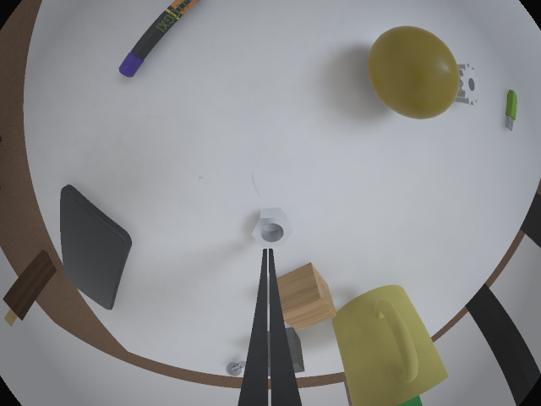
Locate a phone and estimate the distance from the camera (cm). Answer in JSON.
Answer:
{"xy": [91, 248], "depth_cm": 11.1}

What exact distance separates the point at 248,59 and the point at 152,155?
0.224ft

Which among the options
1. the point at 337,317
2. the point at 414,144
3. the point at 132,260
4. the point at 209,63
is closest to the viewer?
the point at 209,63

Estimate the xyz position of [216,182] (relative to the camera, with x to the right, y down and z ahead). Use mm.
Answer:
(-28, -11, 101)

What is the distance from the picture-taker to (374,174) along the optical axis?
0.336 feet

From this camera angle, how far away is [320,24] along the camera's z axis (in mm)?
65

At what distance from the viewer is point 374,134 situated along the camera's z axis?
0.092 metres

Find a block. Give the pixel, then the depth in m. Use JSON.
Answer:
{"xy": [305, 298], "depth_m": 0.108}

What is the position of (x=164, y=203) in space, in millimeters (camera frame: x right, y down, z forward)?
(-62, 0, 105)

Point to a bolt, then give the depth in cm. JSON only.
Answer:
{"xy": [233, 369], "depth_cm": 21.6}

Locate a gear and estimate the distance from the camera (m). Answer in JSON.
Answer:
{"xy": [463, 90], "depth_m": 0.063}

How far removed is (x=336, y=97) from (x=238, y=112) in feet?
0.154

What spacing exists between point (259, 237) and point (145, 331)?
23.5 cm

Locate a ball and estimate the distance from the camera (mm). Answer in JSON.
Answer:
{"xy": [413, 72], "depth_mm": 45}

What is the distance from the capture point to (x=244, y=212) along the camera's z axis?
0.110 metres

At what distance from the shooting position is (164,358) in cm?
24.6

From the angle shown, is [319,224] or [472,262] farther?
[472,262]

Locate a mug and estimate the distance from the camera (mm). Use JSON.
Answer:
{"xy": [380, 351], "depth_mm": 105}

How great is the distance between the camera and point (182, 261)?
0.127 meters

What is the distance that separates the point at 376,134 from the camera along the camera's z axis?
9.2cm

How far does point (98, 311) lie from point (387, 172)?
0.365m

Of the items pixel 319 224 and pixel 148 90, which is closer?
pixel 148 90

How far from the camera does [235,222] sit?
4.45 inches
